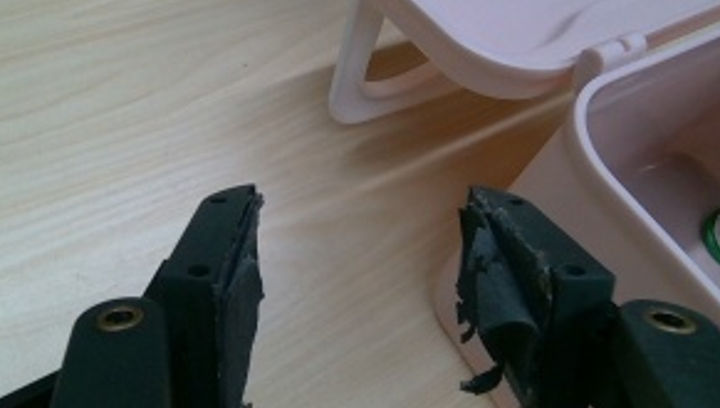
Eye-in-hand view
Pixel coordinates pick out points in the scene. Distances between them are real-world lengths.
What is the Euclidean distance between the spot at (407, 216) and the spot at (295, 295)? Reply in plain English.
Close to 0.071 m.
In this image, which is closer: the spot at (295, 295) or the spot at (456, 174)? Reply in plain English.
The spot at (295, 295) is closer to the camera.
how far past the spot at (429, 404) is the spot at (407, 216), depth-wise
Reply in plain English.
Close to 0.044 m.
What depth would a depth sensor at the camera report for the spot at (293, 186)? Reply in plain English.
Close to 0.263 m.
